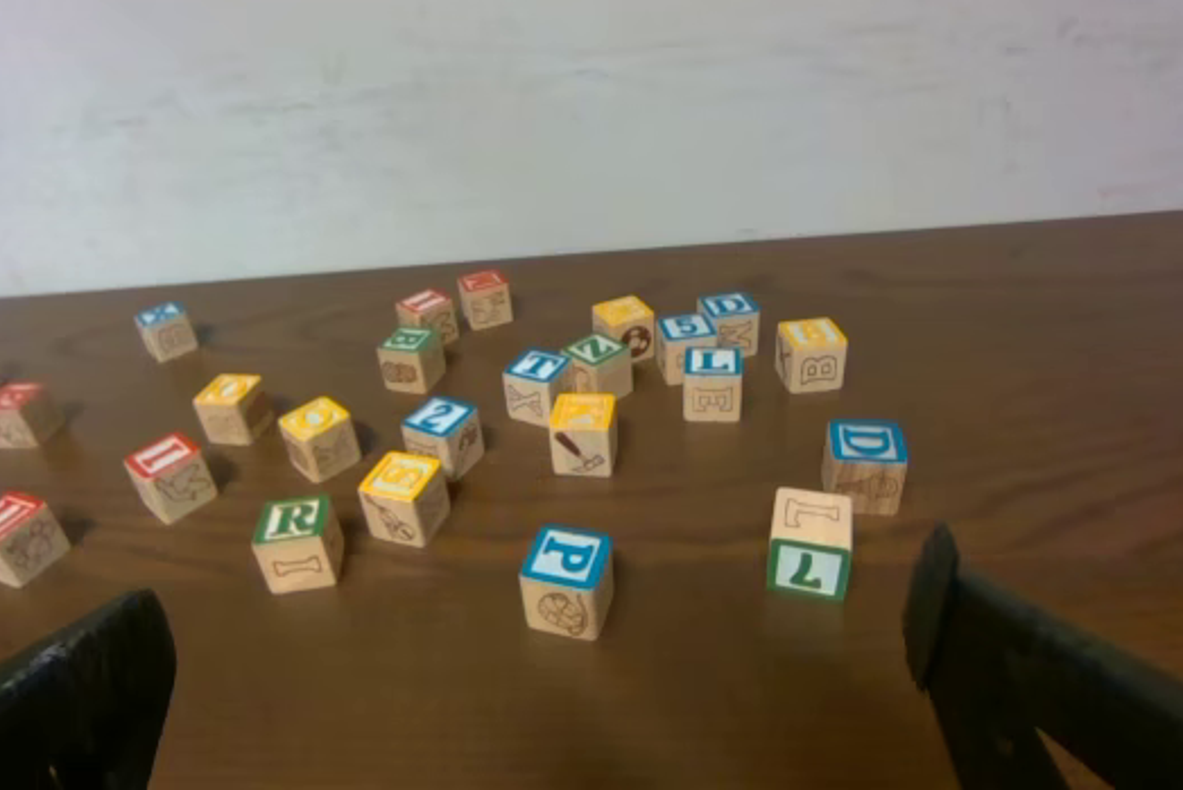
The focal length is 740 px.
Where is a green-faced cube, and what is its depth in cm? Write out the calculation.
Pixel: (297, 533)
Endpoints: (292, 498), (305, 590)
Size in the image = √((305 - 292)² + (590 - 498)²) = 93 px
Physical size ≈ 4.1 cm
Distance = focal length × physical size / size in the image = 740 × 4.1 / 93 = 32.6 cm
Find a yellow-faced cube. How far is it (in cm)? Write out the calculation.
Pixel: (403, 487)
Endpoints: (359, 492), (449, 505)
Size in the image = √((449 - 359)² + (505 - 492)²) = 91 px
Physical size ≈ 4.3 cm
Distance = focal length × physical size / size in the image = 740 × 4.3 / 91 = 35.0 cm
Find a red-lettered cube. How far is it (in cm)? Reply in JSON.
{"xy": [10, 537], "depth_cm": 33.9}
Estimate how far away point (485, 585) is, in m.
0.320
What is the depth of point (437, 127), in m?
0.572
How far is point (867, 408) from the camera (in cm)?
39.7
